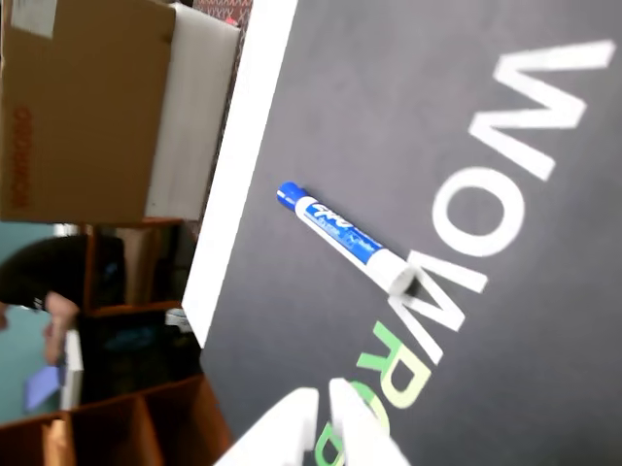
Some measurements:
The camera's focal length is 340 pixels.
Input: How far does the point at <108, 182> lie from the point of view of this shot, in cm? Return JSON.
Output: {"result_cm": 61}
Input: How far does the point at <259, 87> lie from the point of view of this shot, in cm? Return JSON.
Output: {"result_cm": 30}
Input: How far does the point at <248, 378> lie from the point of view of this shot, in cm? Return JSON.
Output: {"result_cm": 30}
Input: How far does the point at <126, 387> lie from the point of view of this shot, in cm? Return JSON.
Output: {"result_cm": 207}
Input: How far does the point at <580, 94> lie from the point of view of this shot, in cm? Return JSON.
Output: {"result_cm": 12}
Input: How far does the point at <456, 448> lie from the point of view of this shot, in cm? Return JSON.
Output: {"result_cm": 16}
